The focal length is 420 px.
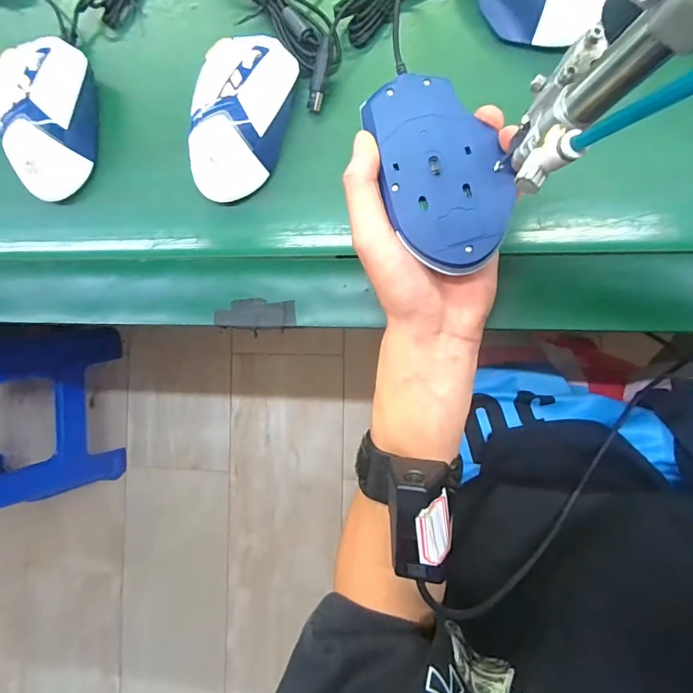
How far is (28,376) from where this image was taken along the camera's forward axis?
1038 millimetres

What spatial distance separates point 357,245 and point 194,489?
1153 millimetres

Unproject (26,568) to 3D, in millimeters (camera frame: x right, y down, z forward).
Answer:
(-941, 649, 1295)

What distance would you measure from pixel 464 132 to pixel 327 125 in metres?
0.130

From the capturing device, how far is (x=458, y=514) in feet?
1.305

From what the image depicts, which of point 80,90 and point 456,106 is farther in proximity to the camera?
point 80,90

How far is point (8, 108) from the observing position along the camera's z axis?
0.312 m

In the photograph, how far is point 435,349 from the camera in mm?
250

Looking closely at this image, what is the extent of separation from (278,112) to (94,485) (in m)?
1.245

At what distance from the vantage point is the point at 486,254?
23.3 centimetres

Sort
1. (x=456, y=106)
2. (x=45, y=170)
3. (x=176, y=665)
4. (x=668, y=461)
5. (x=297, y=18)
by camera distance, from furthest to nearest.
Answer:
1. (x=176, y=665)
2. (x=668, y=461)
3. (x=45, y=170)
4. (x=297, y=18)
5. (x=456, y=106)

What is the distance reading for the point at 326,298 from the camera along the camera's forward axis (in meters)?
0.305

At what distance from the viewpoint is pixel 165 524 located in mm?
1248

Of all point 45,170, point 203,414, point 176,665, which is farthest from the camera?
point 176,665

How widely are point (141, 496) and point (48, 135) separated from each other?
3.753 ft

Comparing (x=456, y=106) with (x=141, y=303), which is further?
(x=141, y=303)

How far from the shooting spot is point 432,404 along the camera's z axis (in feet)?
0.845

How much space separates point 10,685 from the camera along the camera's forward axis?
143.1cm

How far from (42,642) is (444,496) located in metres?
1.724

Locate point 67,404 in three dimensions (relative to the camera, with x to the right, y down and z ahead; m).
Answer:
(-0.673, 0.137, 1.034)

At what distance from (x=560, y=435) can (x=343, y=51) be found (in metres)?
0.409

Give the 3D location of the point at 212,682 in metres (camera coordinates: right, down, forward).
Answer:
(-0.381, 0.949, 1.269)
